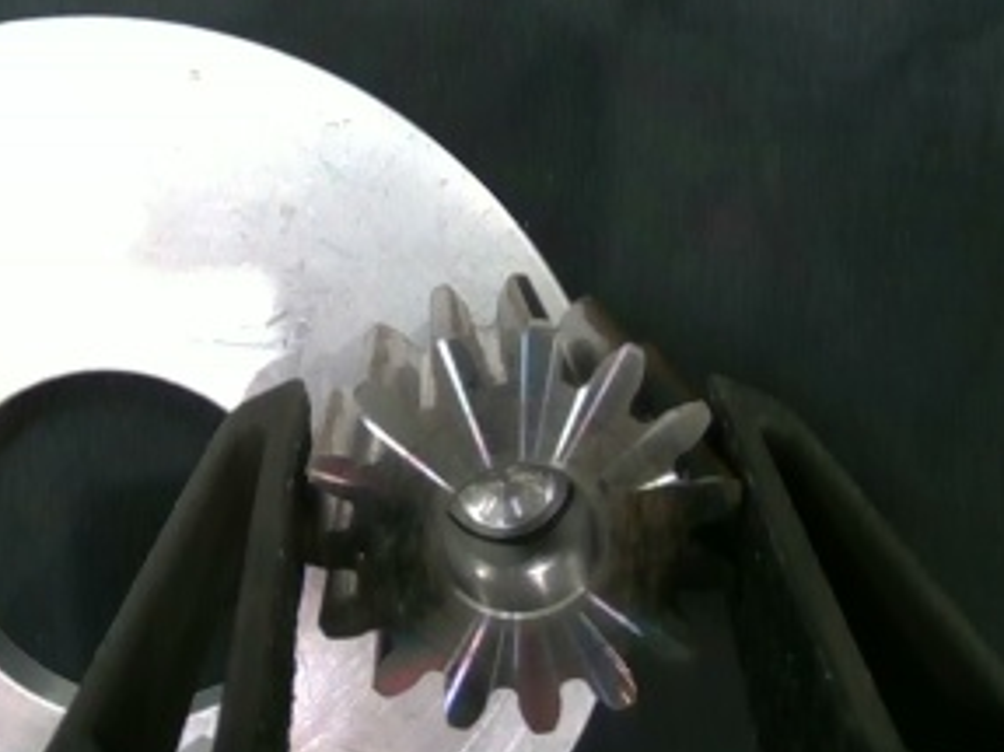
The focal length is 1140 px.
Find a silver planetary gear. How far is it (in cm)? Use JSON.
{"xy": [515, 505], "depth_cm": 10.4}
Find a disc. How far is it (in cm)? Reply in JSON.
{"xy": [120, 201], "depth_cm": 14.3}
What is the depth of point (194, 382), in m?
0.150
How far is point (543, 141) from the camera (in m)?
0.145
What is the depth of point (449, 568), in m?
0.107
